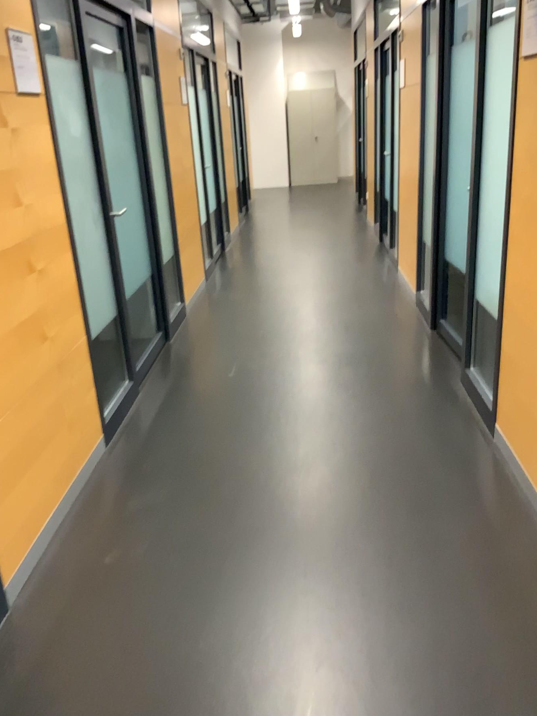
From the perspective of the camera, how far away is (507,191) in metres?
2.44

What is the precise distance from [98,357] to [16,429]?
899 mm

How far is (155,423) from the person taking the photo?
3.30 meters

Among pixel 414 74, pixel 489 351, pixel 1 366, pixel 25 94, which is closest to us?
pixel 1 366

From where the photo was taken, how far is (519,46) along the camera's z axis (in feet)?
7.29

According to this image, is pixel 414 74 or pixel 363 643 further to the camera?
pixel 414 74

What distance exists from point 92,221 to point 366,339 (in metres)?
1.97

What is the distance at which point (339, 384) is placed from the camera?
3.62 metres

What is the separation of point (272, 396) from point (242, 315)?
1.52m

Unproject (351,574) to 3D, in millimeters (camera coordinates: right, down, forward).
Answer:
(271, 708, 2130)

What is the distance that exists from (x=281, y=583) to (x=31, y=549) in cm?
92

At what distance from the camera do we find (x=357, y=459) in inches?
111

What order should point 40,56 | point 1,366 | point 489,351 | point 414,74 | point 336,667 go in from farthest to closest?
point 414,74, point 489,351, point 40,56, point 1,366, point 336,667

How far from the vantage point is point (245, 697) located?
1711 mm

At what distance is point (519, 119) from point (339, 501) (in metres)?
1.57

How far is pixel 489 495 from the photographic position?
251 cm

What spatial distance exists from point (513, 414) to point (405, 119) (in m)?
3.06

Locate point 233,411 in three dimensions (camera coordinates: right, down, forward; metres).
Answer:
(-0.18, 0.28, 3.38)

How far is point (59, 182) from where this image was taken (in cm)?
260

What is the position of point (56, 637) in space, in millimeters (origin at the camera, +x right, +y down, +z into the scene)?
(-638, 838, 1943)

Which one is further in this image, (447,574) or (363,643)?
(447,574)

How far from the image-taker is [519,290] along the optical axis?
2438 mm
